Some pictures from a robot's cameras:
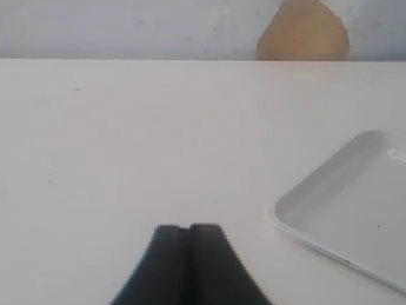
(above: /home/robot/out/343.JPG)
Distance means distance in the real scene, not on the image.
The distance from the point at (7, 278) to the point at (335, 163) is 0.281 m.
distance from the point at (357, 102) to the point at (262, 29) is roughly 0.156 m
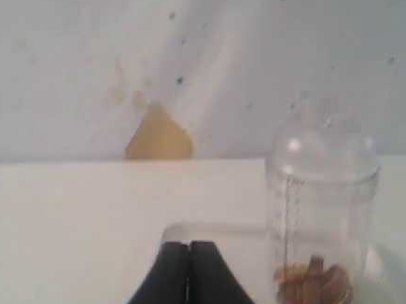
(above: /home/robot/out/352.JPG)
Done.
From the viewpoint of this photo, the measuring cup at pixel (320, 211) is 0.371 m away.
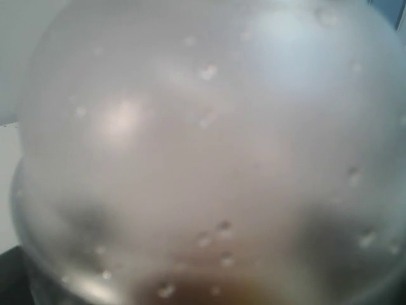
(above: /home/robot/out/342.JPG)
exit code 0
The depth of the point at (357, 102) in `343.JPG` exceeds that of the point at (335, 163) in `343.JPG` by 0.103 m.
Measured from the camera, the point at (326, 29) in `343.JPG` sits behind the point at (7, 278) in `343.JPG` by 0.283 m.
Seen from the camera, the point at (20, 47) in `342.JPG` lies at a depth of 0.363 m.
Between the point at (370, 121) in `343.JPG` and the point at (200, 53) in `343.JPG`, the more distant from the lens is the point at (200, 53) in `343.JPG`.
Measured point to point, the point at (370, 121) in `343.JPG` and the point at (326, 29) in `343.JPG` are 0.161 m apart.
